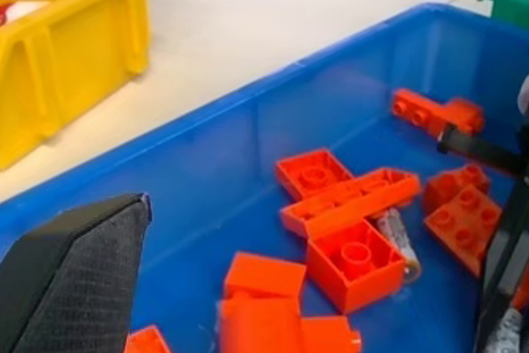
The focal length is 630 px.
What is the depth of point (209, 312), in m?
0.250
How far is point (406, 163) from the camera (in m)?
0.341
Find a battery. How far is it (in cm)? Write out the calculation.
Pixel: (390, 223)
Opposite edges: (385, 213), (417, 278)
Size in pixels = √((417 - 385)² + (278 - 213)²) = 72 px
Real size ≈ 3.4 cm
Distance = focal length × real size / size in pixels = 630 × 3.4 / 72 = 29.8 cm
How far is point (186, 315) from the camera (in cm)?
24.8
